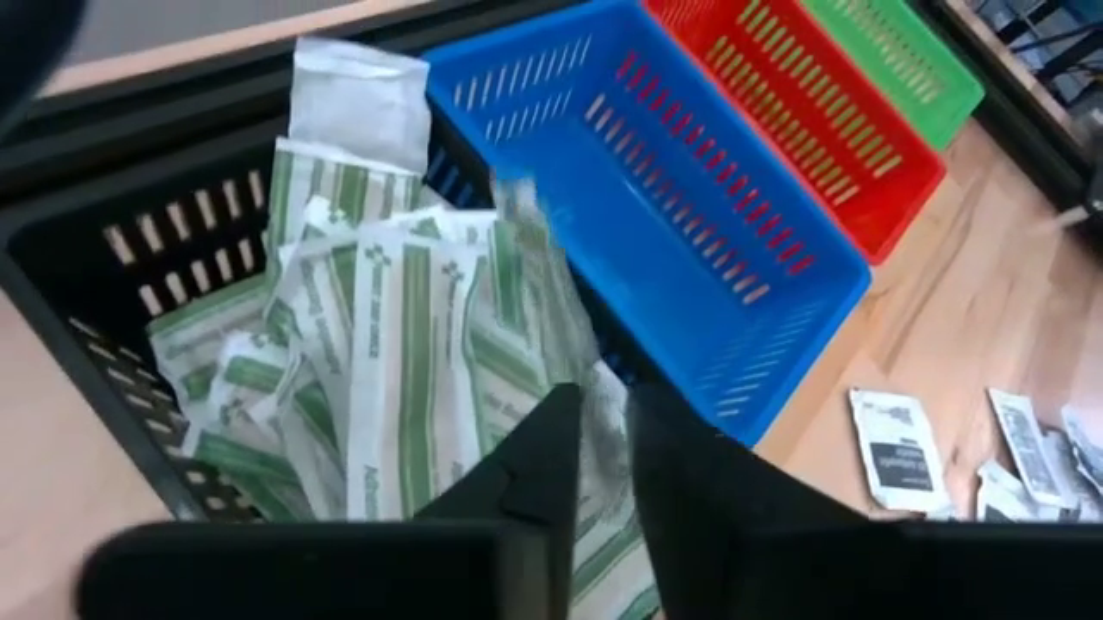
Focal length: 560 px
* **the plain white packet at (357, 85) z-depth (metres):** 0.148
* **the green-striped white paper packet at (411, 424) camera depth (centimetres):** 12.3
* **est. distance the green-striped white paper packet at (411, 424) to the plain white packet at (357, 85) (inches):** 3.6
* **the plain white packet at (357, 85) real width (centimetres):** 3.7
